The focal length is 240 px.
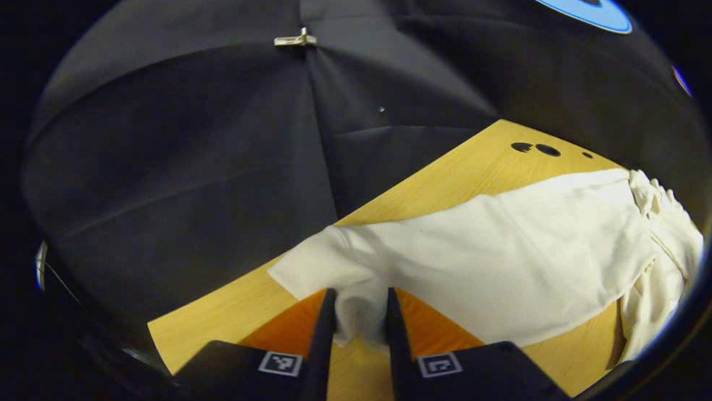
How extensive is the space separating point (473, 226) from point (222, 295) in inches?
8.51

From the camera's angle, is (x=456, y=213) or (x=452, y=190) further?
(x=452, y=190)

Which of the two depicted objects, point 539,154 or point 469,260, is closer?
point 469,260

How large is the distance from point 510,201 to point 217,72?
0.571m

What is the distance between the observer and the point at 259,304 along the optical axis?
136 millimetres

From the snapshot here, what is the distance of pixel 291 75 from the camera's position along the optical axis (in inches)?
17.85

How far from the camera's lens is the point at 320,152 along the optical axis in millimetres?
573

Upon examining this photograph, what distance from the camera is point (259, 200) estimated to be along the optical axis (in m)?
0.550

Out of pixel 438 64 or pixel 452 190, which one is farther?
pixel 438 64

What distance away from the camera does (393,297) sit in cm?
12.3

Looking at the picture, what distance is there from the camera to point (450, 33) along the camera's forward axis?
360mm

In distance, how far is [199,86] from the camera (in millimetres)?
349

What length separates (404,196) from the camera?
0.257 meters

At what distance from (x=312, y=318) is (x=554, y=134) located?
614 mm

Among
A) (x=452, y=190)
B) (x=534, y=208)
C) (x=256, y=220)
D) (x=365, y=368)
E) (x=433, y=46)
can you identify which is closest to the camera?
(x=365, y=368)

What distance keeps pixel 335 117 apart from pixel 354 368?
551 millimetres

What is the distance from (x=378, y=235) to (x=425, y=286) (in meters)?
0.061

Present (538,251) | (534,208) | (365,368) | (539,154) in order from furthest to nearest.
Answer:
(539,154), (534,208), (538,251), (365,368)

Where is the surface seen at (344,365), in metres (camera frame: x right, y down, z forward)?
(-0.008, 0.110, 0.104)

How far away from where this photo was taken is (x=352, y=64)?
46.9 cm

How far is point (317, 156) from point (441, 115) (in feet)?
1.110

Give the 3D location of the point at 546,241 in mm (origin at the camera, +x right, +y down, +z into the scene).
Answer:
(175, 44, 158)

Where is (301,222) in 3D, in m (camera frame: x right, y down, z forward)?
(-0.151, 0.069, 0.631)
